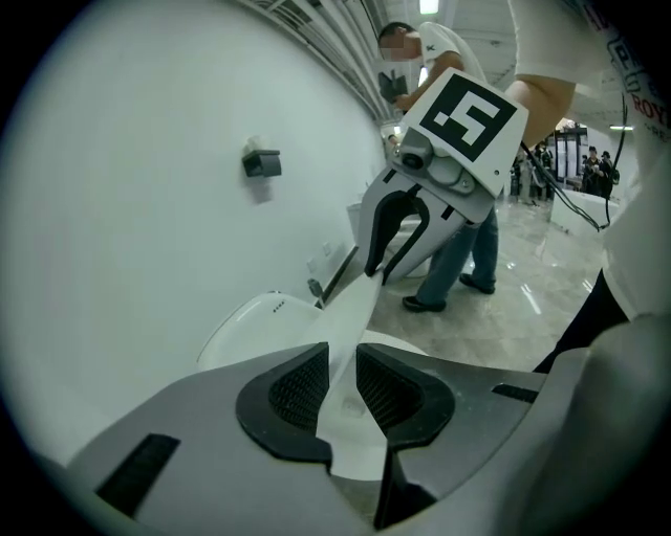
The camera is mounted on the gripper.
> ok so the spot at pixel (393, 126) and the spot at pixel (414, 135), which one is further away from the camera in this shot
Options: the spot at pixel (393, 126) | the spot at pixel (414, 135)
the spot at pixel (393, 126)
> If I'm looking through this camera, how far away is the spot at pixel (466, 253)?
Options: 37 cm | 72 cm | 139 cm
72 cm
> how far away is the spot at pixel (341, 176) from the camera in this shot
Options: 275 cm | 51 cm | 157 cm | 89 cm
157 cm
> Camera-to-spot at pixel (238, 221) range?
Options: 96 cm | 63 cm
63 cm
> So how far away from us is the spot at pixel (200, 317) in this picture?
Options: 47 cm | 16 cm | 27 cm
47 cm
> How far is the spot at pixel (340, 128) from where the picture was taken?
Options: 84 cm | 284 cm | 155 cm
155 cm
